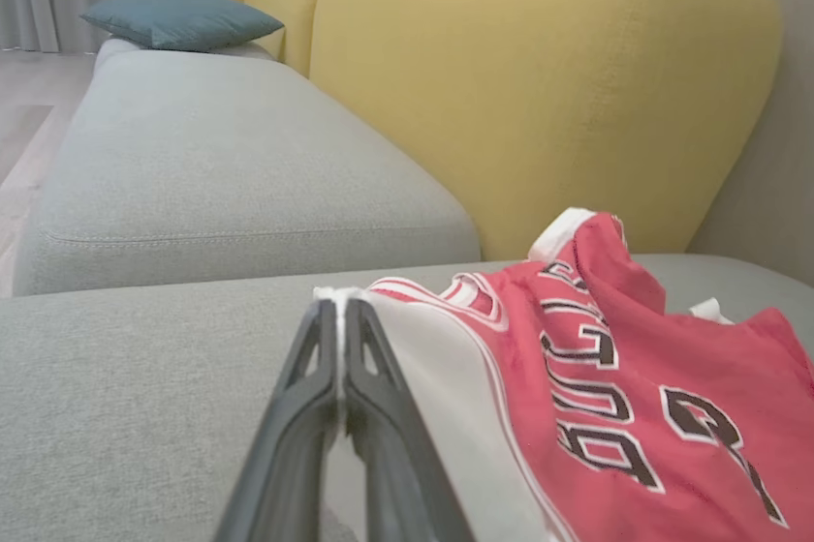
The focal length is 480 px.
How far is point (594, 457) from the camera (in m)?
0.221
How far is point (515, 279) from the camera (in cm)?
31.2
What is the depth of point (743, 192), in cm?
64.6
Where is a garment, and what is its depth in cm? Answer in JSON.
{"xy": [672, 471], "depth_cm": 21.1}
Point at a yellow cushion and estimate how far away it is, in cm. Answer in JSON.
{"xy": [555, 65], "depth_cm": 55.3}
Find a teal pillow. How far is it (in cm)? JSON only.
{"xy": [194, 21], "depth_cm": 140.9}
